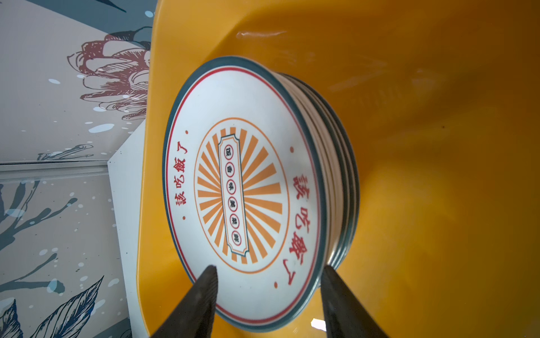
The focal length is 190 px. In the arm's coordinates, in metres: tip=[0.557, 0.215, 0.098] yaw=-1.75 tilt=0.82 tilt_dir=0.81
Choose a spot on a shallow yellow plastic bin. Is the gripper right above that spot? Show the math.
Shallow yellow plastic bin: at (424, 73)
Going straight down, the gripper lands at: (294, 255)
Offset right in the picture ≈ 0.055 m
Offset up in the picture ≈ 0.098 m
Picture right, in the arm's axes = (cos(yaw), sin(yaw)) = (cos(-1.75), sin(-1.75)) = (-0.178, -0.984)
Picture up, in the arm's axes = (-sin(yaw), cos(yaw)) = (0.984, -0.178)
Move = offset right · picture right + offset up · picture up = 0.055 · (-0.178, -0.984) + 0.098 · (0.984, -0.178) = (0.087, -0.072) m
Target = tip + move = (0.557, 0.215) + (0.087, -0.072) = (0.644, 0.143) m
Distance to move = √(0.087² + (-0.072)²) = 0.113 m
Lined up (within 0.02 m)? 0.113 ≥ 0.02, so no
